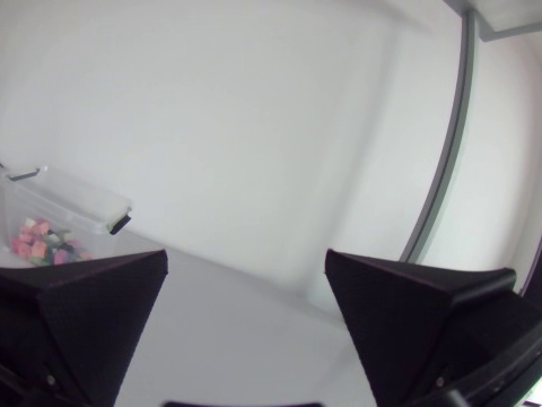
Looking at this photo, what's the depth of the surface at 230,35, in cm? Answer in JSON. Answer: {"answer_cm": 66.1}
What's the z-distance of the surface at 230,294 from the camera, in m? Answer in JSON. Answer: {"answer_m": 0.665}
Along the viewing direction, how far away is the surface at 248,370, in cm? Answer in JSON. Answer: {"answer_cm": 41.7}
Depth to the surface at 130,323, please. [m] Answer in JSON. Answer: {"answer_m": 0.066}
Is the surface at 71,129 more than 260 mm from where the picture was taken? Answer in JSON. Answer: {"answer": true}
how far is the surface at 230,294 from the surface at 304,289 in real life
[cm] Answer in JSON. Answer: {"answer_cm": 32.9}
